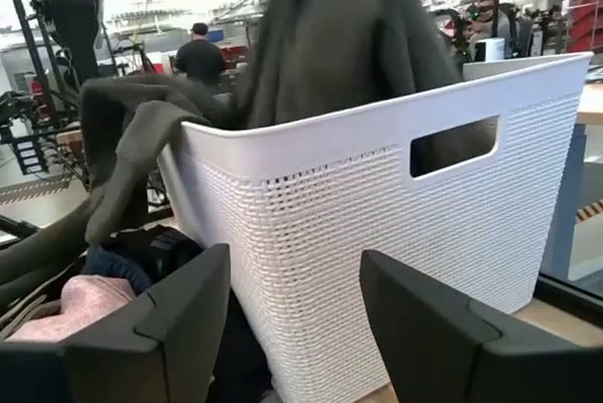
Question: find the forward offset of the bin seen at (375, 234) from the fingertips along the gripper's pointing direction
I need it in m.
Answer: 0.097m in the pointing direction.

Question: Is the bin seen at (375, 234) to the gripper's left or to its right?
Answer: The answer is right.

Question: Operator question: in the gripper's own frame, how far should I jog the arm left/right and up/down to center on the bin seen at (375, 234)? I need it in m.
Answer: It's 0.055m to the right and 0.032m down in the gripper's frame.

